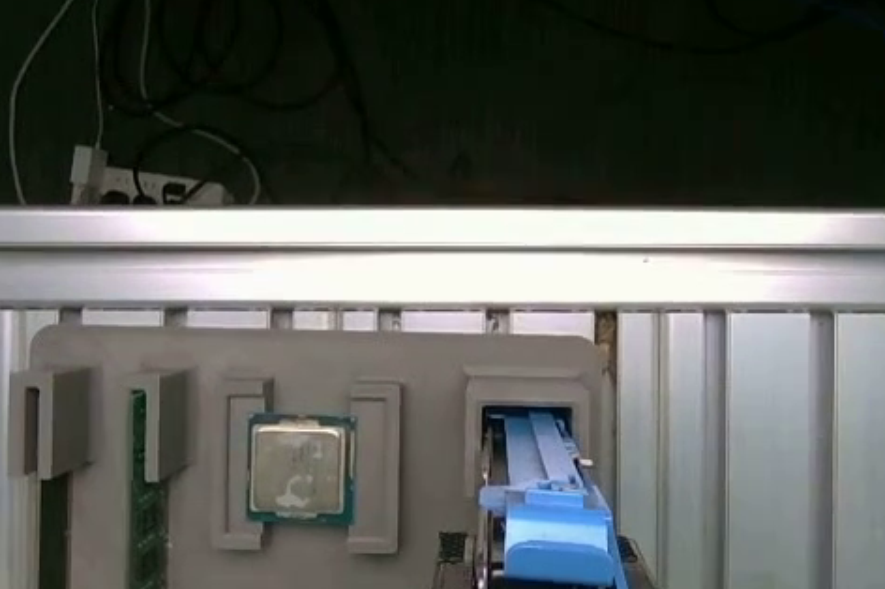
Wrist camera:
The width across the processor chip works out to 4 cm.
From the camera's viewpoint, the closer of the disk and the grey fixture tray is the disk.
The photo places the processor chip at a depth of 26 cm.
